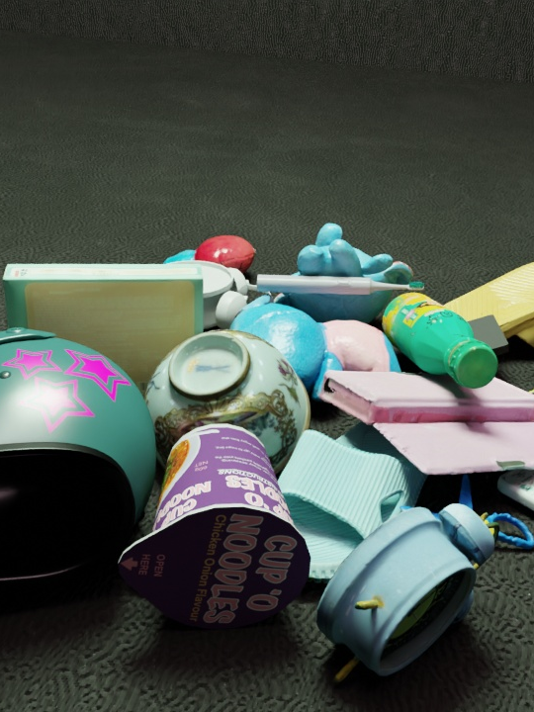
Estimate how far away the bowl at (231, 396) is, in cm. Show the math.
Edges: (145, 399), (309, 399)
Actual span across the line of sight ≈ 15.1 cm
Apparent span = 309 - 145 = 164 px
Focal length ≈ 910 px
Depth = focal length * actual span / apparent span = 910 * 15.1 / 164 = 83.8 cm
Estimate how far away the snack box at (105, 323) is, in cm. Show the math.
Edges: (6, 322), (203, 320)
Actual span across the line of sight ≈ 20.3 cm
Apparent span = sqrt((203 - 6)^2 + (322 - 320)^2) = 197 px
Depth = focal length * actual span / apparent span = 910 * 20.3 / 197 = 93.8 cm
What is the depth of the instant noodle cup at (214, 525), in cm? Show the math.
Edges: (214, 424), (214, 627)
Actual span across the line of sight ≈ 15.6 cm
Apparent span = 627 - 424 = 203 px
Depth = focal length * actual span / apparent span = 910 * 15.6 / 203 = 69.9 cm
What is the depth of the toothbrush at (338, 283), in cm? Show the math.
Edges: (255, 283), (421, 288)
Actual span across the line of sight ≈ 18.7 cm
Apparent span = sqrt((421 - 255)^2 + (288 - 283)^2) = 166 px
Depth = focal length * actual span / apparent span = 910 * 18.7 / 166 = 102.5 cm
